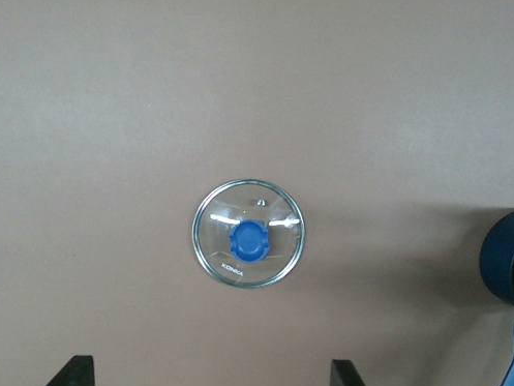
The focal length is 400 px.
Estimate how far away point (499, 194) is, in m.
0.617
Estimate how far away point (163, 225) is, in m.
0.622
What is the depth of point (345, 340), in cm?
65.5
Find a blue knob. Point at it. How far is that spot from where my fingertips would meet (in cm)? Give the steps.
Where the fingertips would meet: at (212, 382), depth ≈ 16.4 cm
Blue knob: at (249, 236), depth ≈ 56.3 cm
Ahead = object depth - fingertip depth = 56.3 - 16.4 = 39.9 cm
Right of the fingertips ≈ 2.7 cm
Down from the fingertips ≈ -5.5 cm
Straight-line distance = √(ahead² + right² + down²) = √(39.9² + 2.7² + (-5.5)²) = 40.4 cm
